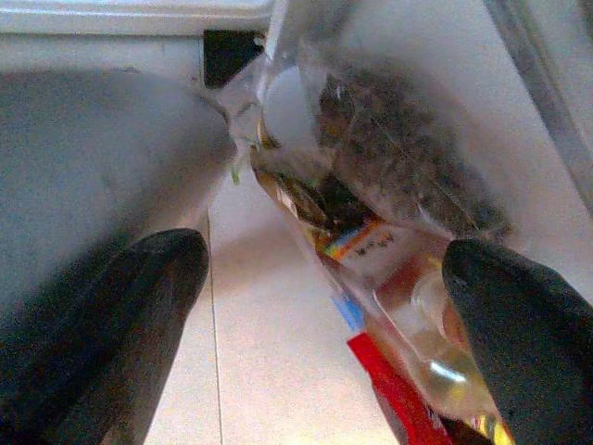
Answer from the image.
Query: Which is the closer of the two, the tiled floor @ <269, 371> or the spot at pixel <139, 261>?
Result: spot at pixel <139, 261>
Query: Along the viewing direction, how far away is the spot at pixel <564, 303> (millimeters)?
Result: 65
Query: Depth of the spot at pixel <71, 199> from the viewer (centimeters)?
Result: 8.5
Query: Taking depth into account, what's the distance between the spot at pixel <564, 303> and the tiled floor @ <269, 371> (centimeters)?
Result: 52.8
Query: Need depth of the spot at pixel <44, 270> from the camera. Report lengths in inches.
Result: 3.0
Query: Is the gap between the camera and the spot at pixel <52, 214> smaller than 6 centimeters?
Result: no
